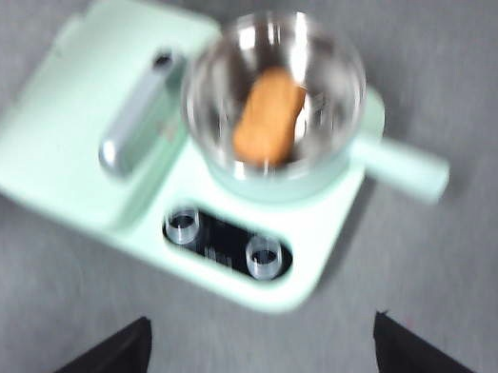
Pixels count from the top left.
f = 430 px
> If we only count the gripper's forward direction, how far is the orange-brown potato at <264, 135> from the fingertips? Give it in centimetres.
25.5 centimetres
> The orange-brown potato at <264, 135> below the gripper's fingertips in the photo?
no
